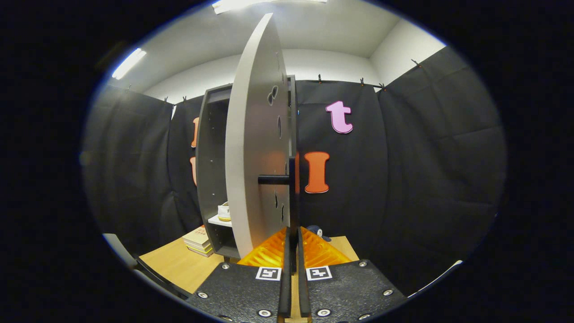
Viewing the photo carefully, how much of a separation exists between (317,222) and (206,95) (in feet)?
3.320

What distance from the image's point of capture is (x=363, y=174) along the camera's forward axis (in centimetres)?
87.0

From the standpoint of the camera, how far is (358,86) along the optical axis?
35.35 inches

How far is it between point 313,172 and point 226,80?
1.524m

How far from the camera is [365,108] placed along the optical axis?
0.885m

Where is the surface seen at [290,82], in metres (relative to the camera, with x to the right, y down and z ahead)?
(-0.003, -0.333, 0.423)

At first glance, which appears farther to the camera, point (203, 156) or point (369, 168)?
point (369, 168)

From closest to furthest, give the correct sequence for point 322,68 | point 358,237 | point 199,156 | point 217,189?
point 199,156 → point 217,189 → point 358,237 → point 322,68

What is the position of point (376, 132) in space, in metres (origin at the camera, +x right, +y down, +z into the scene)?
(0.588, -0.279, 0.865)

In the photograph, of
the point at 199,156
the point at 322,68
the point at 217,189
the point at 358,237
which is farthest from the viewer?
the point at 322,68

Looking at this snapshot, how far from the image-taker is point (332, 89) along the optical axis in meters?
0.916

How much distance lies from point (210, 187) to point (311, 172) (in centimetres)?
59.1

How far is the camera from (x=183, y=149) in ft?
3.116

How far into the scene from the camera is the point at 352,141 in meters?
0.886

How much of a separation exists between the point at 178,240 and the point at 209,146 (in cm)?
74.2

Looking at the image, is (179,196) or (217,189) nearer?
(217,189)

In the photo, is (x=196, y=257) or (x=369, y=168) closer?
(x=196, y=257)

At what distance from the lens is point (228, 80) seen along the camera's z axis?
129.0cm

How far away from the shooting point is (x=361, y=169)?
873mm

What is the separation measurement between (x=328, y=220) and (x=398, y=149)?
2.403 ft

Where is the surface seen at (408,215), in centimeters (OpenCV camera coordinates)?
(76.0, 35.9, 67.9)

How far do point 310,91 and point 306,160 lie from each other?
1.930ft

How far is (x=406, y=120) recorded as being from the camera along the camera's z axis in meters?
0.730
